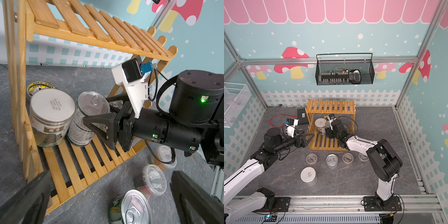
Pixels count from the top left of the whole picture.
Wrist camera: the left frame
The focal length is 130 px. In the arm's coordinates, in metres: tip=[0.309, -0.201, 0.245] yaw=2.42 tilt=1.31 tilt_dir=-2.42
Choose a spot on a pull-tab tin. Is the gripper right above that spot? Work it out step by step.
Pull-tab tin: at (89, 108)
Where the gripper would land: (58, 221)
Gap right in the image ≈ -0.005 m (measured in the arm's xy plane; from this camera angle, the point appears right of the landing spot)
Gap up in the image ≈ 0.160 m
Image right, in the arm's axes = (cos(yaw), sin(yaw)) = (cos(2.42), sin(2.42)) = (-0.751, 0.661)
Image up, in the arm's axes = (-sin(yaw), cos(yaw)) = (-0.661, -0.751)
Move = gap right * image right + gap up * image up = -0.005 * (-0.751, 0.661) + 0.160 * (-0.661, -0.751) = (-0.102, -0.123) m
Goal = tip + move = (0.309, -0.201) + (-0.102, -0.123) = (0.207, -0.324) m
Length of the move = sqrt((-0.102)^2 + (-0.123)^2) = 0.160 m
Lined up (within 0.02 m)? 0.160 >= 0.02, so no
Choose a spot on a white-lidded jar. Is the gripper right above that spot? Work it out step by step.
White-lidded jar: at (52, 108)
Where the gripper would land: (58, 221)
Gap right in the image ≈ -0.073 m
Gap up in the image ≈ 0.141 m
Image right, in the arm's axes = (cos(yaw), sin(yaw)) = (cos(2.42), sin(2.42)) = (-0.751, 0.661)
Image up, in the arm's axes = (-sin(yaw), cos(yaw)) = (-0.661, -0.751)
Move = gap right * image right + gap up * image up = -0.073 * (-0.751, 0.661) + 0.141 * (-0.661, -0.751) = (-0.038, -0.154) m
Goal = tip + move = (0.309, -0.201) + (-0.038, -0.154) = (0.271, -0.355) m
Length of the move = sqrt((-0.038)^2 + (-0.154)^2) = 0.159 m
Lined up (within 0.02 m)? 0.159 >= 0.02, so no
